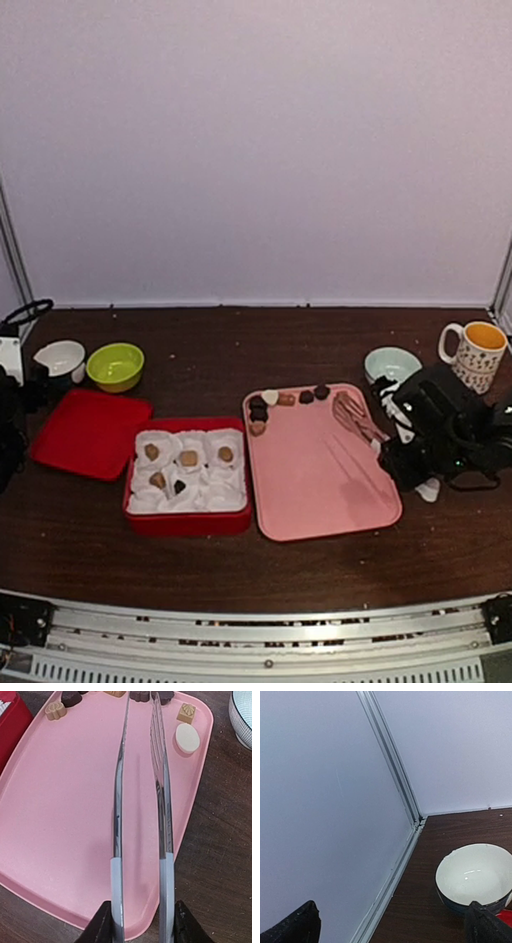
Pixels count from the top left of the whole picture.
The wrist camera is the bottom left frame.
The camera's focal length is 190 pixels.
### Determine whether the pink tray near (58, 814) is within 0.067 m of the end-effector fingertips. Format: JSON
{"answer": false}

